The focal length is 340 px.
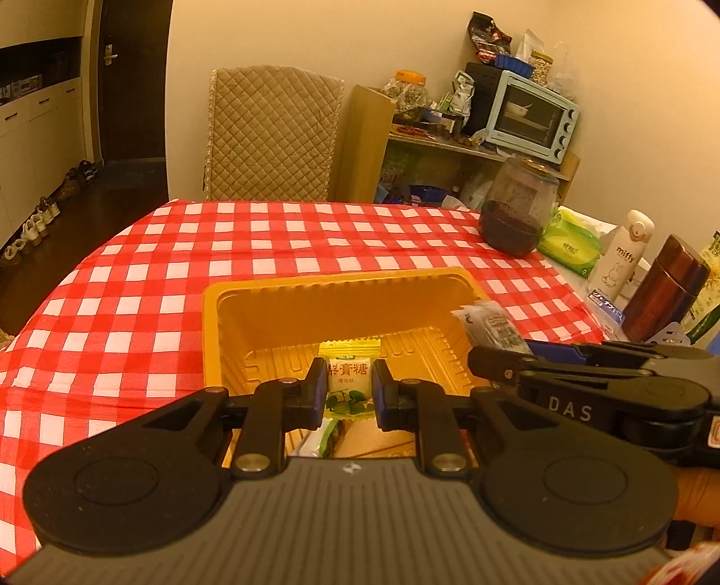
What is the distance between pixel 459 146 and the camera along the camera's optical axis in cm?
101.7

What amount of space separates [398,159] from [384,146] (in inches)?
17.61

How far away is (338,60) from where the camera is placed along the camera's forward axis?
1068mm

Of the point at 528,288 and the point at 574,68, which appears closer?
the point at 528,288

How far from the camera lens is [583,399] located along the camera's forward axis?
3.92 inches

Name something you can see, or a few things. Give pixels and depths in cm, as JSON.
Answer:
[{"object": "small yellow candy", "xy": [349, 376], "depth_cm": 14.1}]

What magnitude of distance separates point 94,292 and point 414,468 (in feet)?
1.36

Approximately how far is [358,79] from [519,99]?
62.7 centimetres

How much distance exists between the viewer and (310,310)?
31.1 centimetres

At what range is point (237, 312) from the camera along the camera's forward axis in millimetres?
285

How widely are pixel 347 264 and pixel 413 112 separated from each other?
2.874 ft

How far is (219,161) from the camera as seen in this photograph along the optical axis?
983mm

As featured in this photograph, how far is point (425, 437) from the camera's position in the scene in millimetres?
70

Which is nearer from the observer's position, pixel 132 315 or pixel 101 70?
pixel 132 315

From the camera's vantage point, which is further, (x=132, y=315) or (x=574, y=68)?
(x=574, y=68)

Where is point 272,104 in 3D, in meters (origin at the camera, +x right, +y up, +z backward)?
(-0.247, 0.571, -0.936)

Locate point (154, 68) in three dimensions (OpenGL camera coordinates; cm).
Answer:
(-160.1, 176.1, -196.0)

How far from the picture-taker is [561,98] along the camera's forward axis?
99.6 cm
